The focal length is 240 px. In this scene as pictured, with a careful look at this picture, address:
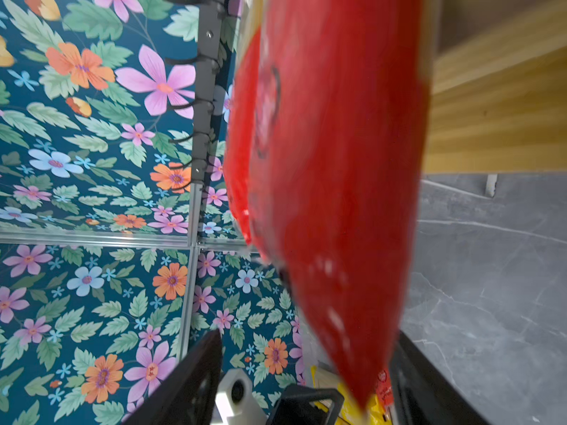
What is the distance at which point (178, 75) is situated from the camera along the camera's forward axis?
436 mm

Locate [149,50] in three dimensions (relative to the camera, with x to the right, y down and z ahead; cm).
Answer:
(-21.5, -24.8, 39.8)

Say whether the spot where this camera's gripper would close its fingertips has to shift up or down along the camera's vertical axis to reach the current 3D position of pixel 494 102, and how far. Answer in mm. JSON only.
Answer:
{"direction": "up", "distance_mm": 132}

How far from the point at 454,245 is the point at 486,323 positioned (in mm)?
107

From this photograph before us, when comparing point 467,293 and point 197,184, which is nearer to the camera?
point 467,293

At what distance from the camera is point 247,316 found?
916mm

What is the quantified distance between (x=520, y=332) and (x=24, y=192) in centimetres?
102.0

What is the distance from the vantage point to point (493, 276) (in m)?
0.304

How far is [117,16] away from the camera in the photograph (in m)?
0.359

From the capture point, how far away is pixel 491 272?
12.12 inches

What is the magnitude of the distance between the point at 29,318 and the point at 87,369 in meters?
0.210

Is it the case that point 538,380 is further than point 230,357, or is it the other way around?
point 230,357

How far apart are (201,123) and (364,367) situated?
490 mm

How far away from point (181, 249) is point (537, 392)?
3.181 feet

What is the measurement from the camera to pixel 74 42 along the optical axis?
381 millimetres

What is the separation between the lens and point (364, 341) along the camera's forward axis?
7.1cm

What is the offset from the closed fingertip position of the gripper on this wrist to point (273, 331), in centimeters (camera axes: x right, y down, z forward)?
(-4.0, 37.4, 82.3)

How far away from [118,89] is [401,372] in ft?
1.834

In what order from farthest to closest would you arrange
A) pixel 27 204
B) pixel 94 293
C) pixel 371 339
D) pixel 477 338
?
pixel 94 293, pixel 27 204, pixel 477 338, pixel 371 339

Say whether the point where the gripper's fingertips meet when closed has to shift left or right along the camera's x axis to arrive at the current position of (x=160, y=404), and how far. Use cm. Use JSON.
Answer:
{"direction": "left", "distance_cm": 3.7}

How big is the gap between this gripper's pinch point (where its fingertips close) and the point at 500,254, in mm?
351

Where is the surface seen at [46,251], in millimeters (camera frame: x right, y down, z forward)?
(-740, 114, 819)

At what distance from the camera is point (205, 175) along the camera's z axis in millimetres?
663

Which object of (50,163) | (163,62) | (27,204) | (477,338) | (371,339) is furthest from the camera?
(27,204)

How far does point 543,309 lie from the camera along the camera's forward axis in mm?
254

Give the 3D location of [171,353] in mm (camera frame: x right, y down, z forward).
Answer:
(-348, 416, 793)

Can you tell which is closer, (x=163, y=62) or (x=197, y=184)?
(x=163, y=62)
